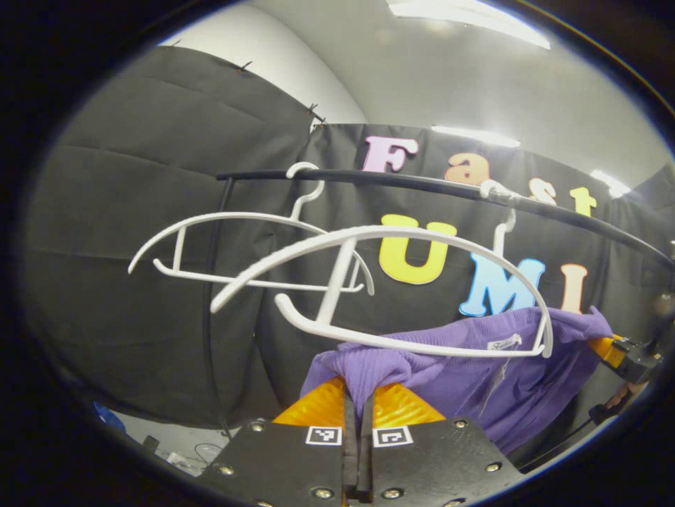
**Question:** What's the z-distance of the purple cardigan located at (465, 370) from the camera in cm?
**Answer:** 15.6 centimeters

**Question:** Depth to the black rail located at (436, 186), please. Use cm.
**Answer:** 22.8 centimeters

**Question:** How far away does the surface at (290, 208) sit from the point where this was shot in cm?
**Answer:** 118.3 centimeters

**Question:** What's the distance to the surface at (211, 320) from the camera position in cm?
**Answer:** 84.2 centimeters

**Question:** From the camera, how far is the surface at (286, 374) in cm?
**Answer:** 98.6 centimeters

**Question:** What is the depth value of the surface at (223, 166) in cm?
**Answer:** 86.5 centimeters

